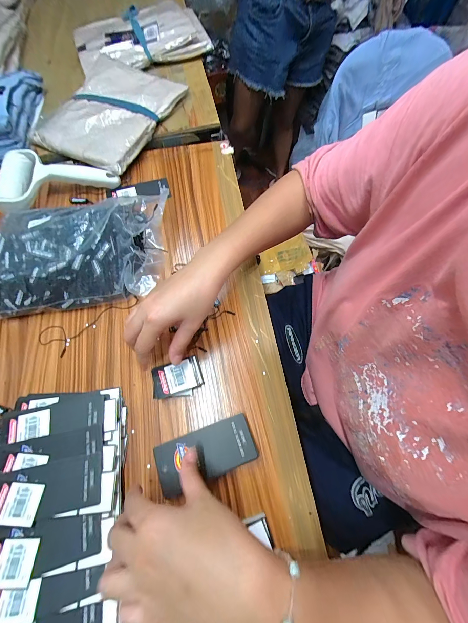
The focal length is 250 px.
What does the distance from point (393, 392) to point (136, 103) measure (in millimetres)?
612

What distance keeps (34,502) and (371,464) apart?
1.136 feet

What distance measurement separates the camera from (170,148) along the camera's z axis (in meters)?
0.481

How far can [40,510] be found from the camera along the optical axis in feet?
0.843

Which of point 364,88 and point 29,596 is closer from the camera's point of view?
point 29,596

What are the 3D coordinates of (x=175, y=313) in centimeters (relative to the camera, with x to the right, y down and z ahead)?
(-6.0, 0.2, 26.2)

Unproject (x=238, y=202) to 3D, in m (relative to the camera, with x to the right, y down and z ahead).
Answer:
(0.008, -0.193, 0.449)

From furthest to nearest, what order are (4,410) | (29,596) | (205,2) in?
1. (205,2)
2. (4,410)
3. (29,596)

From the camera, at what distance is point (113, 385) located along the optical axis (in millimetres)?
326

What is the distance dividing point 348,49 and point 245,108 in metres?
0.512

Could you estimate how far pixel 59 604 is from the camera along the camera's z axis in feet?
0.753

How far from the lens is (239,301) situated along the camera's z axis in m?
0.368

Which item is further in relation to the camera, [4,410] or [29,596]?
[4,410]

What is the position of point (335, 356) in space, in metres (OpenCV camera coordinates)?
(0.127, 0.057, 0.317)

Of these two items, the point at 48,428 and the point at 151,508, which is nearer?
the point at 151,508

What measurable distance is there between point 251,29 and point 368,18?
61.0 centimetres

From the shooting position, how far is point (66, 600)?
0.758 ft

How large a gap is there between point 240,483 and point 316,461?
15.7 cm

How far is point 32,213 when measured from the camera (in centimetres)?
36.8

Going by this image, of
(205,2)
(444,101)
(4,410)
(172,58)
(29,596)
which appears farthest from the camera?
(205,2)

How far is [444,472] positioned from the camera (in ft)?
0.596

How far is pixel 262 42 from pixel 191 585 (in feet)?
4.217

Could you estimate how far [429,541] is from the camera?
0.244 meters
